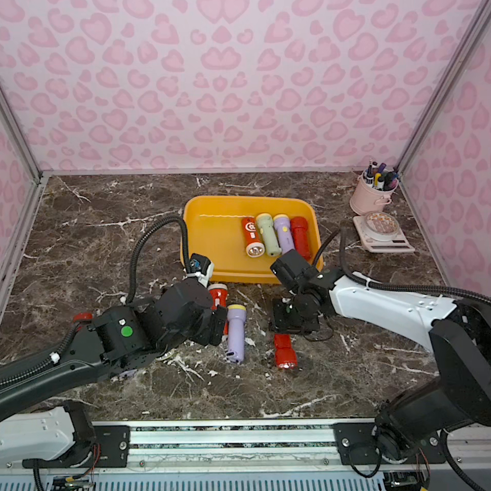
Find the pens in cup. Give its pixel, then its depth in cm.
(377, 176), 102.1 cm
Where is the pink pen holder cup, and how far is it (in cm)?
(367, 200), 105.3 cm
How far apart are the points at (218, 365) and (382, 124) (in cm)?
83.3
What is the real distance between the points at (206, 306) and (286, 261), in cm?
24.7
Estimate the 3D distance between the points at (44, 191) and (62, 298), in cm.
39.4
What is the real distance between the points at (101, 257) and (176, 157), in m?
0.40
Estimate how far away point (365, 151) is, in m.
1.22
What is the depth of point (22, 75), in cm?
100.6
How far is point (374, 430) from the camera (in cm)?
75.5
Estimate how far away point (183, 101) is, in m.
1.08
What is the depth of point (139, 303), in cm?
57.2
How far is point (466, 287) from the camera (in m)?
0.99
